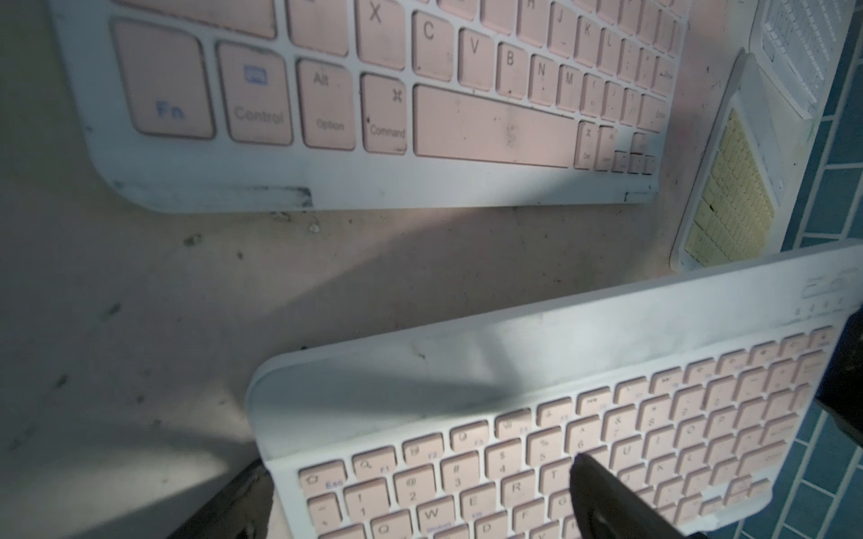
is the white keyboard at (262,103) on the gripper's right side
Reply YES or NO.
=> NO
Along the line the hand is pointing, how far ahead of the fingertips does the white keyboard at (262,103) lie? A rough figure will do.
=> The white keyboard at (262,103) is 0.02 m ahead.
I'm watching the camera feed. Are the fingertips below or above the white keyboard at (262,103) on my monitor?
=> The fingertips appear below the white keyboard at (262,103) in the photo.
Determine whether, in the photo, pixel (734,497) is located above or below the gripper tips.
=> In the photo, pixel (734,497) is below the gripper tips.
